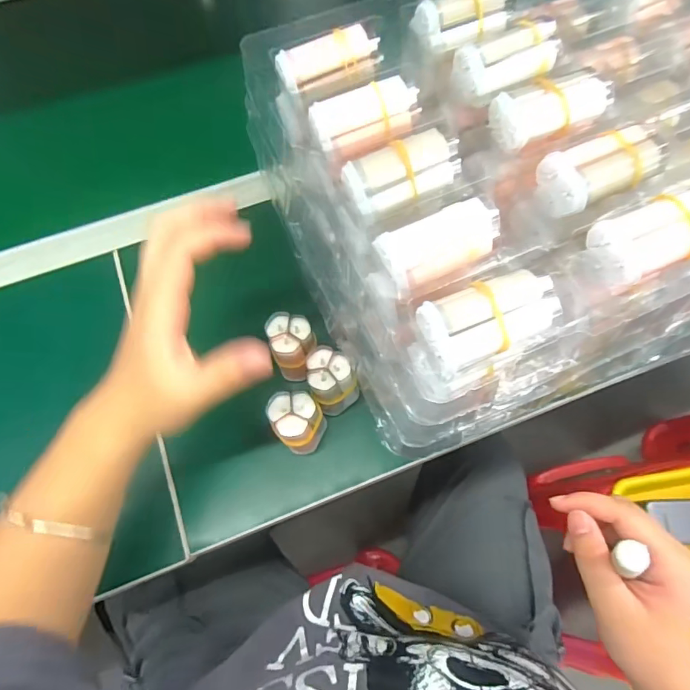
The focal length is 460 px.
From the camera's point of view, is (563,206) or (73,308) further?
(73,308)

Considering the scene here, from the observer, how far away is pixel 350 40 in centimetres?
30.3

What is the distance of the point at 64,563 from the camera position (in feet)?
0.899

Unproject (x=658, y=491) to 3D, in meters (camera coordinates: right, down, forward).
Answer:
(0.396, 0.186, 0.566)

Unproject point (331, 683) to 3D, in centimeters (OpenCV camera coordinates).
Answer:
(-0.6, 17.1, 23.0)

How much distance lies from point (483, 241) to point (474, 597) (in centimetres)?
44.5

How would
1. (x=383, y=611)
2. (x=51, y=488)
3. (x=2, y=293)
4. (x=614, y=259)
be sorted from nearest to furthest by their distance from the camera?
(x=614, y=259) → (x=51, y=488) → (x=383, y=611) → (x=2, y=293)

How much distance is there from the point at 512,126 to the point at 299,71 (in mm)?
141

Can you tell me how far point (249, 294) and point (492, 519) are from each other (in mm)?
404

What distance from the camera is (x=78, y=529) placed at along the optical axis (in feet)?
0.919

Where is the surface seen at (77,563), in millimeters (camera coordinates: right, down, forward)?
(-159, 131, 278)

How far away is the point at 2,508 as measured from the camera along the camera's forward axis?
0.892ft

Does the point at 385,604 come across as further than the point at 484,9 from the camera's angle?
Yes

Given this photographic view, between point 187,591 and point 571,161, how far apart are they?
528 mm

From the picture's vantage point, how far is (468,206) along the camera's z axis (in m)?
0.250

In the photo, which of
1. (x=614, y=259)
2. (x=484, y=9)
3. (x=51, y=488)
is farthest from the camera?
(x=484, y=9)

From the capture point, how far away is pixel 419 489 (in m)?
0.686

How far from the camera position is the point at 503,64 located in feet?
0.973

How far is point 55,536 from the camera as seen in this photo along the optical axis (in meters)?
0.274

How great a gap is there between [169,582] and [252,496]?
8.53 inches

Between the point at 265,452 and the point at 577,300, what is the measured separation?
26.0 cm

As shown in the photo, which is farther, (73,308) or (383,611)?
(73,308)

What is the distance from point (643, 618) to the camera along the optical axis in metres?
0.262
